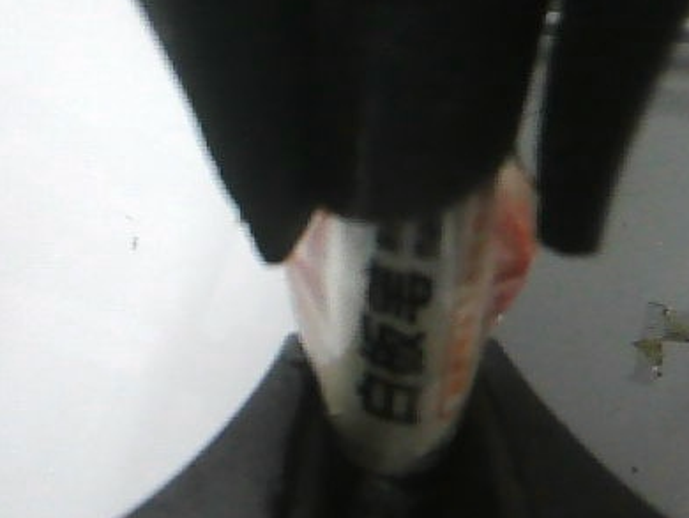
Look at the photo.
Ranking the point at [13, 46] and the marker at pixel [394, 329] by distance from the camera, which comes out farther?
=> the point at [13, 46]
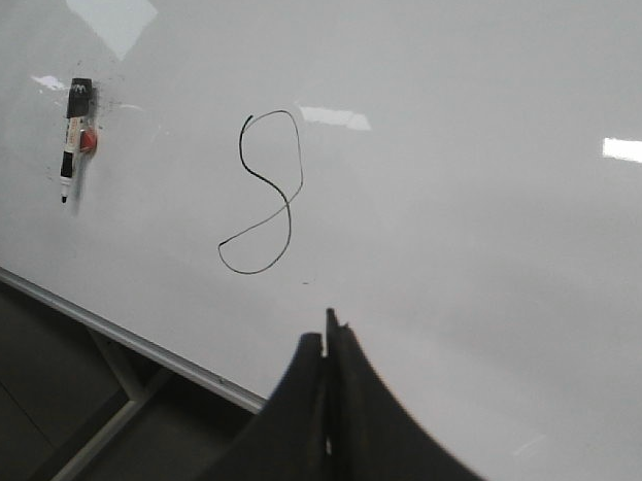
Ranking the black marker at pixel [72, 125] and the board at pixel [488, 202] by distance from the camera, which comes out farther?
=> the black marker
